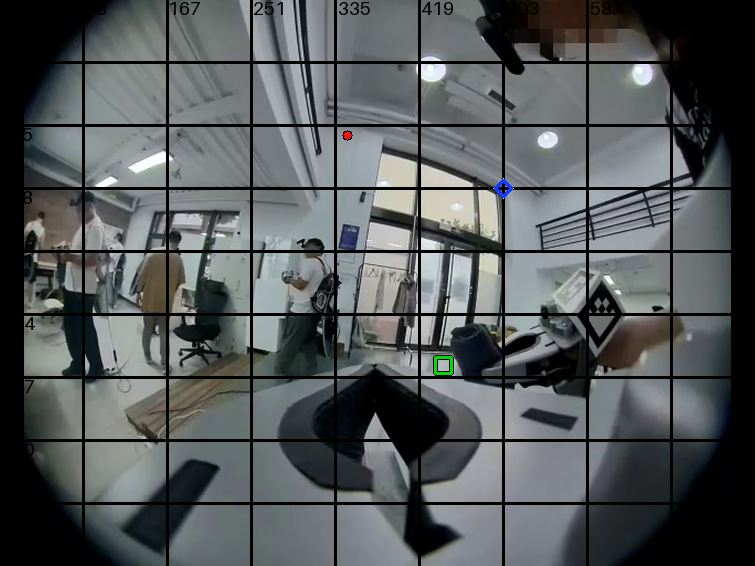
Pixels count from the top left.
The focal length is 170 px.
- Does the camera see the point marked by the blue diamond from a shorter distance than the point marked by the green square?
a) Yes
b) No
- b)
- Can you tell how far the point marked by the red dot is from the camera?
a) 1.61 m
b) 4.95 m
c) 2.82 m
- c)
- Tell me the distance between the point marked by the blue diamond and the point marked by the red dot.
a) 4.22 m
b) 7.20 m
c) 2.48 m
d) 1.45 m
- a)
